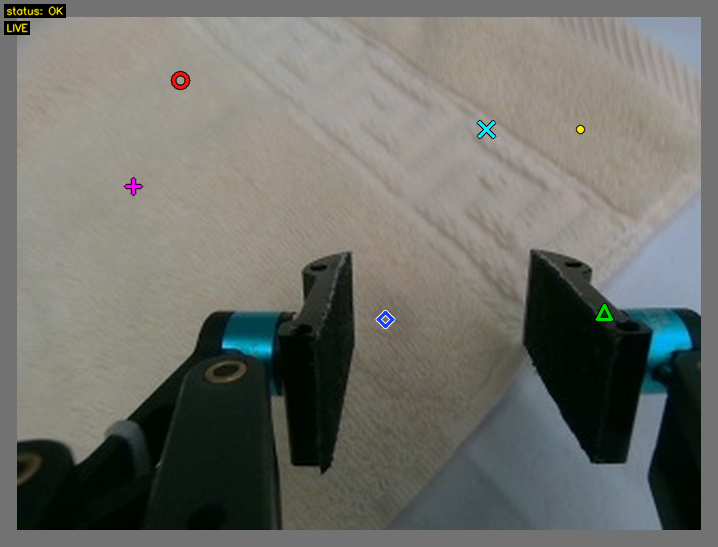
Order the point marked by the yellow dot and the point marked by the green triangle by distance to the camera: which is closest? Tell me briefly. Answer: The point marked by the green triangle is in front.
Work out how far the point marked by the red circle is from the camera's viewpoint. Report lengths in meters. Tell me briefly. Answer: I'd estimate 0.175 metres.
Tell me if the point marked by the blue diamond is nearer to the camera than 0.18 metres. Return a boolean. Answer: True
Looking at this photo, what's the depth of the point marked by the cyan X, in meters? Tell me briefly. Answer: It's about 0.145 metres away.
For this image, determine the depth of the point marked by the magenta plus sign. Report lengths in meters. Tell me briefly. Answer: Depth: 0.153 metres.
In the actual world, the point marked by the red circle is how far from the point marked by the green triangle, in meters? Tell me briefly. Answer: About 0.166 metres apart.
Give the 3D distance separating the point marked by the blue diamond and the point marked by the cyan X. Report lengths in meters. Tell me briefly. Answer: Straight line: 0.071 metres.
